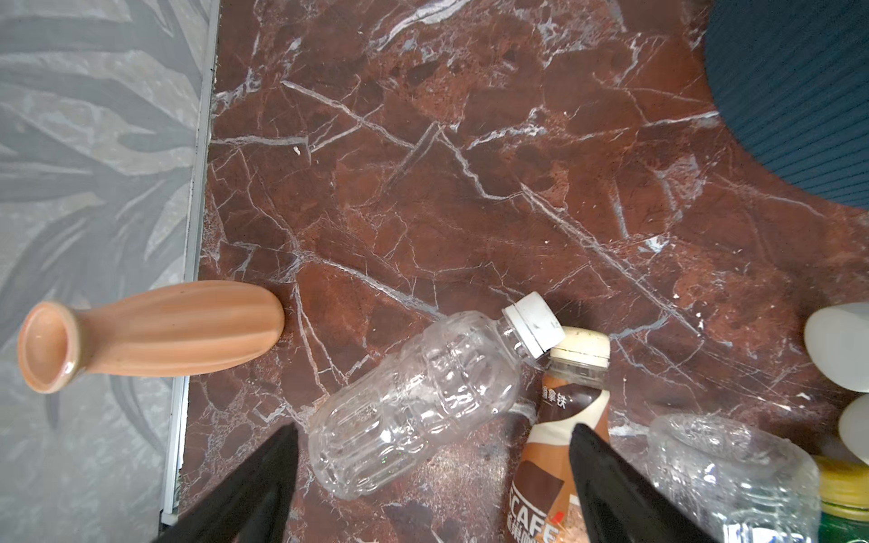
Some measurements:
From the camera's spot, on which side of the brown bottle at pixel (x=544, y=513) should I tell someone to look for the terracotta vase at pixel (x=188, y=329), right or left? left
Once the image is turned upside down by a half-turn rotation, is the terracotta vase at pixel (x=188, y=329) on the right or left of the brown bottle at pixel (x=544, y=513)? right
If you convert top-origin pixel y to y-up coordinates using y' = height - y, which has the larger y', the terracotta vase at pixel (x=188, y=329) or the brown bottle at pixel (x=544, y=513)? the terracotta vase
